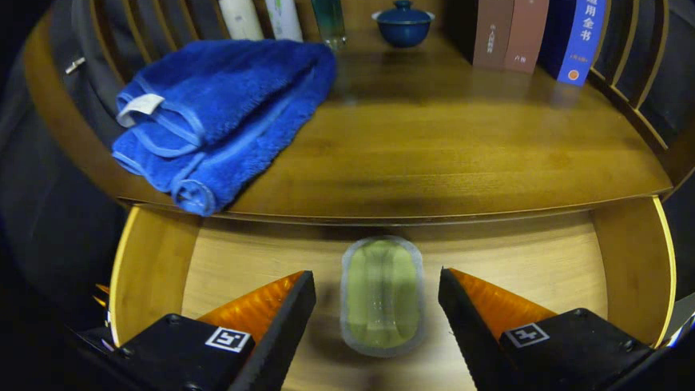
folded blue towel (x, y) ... (227, 118)
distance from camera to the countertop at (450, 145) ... 17 cm.
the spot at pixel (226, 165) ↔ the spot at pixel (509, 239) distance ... 26 cm.
